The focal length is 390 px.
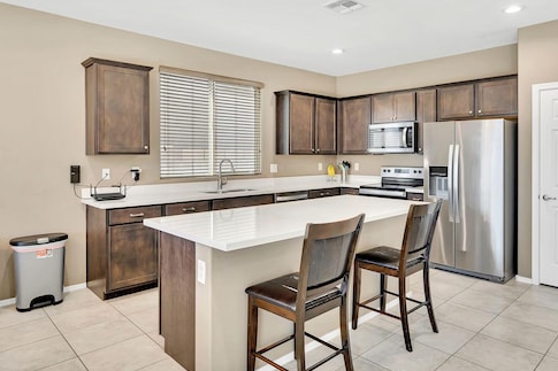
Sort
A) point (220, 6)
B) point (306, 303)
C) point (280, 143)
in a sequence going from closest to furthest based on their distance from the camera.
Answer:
point (306, 303), point (220, 6), point (280, 143)

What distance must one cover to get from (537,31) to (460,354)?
11.0 ft

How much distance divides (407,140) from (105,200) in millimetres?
3912

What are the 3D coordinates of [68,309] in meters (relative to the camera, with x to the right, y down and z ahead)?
(-1.85, 1.09, 3.64)

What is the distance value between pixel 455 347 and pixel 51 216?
3767 millimetres

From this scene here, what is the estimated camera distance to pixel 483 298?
369 centimetres

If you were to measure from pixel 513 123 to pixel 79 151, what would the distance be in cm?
467

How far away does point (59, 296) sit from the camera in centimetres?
377

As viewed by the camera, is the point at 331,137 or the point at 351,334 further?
the point at 331,137

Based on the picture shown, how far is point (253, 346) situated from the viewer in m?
2.32

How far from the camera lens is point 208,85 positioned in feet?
16.8

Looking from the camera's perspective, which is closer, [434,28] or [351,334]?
[351,334]

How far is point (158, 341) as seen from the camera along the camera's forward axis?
2.97m

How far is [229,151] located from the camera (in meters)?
5.38

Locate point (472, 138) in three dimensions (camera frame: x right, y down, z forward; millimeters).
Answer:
(2187, -534, 4250)

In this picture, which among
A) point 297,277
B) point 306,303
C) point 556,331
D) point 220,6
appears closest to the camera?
point 306,303

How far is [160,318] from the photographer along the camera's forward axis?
2.82m

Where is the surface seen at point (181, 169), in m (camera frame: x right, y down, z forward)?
(-1.19, -0.20, 4.91)

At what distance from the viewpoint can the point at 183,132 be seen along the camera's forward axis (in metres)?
4.92

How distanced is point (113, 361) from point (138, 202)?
158cm

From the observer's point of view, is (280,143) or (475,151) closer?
(475,151)

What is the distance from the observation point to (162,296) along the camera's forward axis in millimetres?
2750

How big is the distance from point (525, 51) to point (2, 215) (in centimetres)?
538
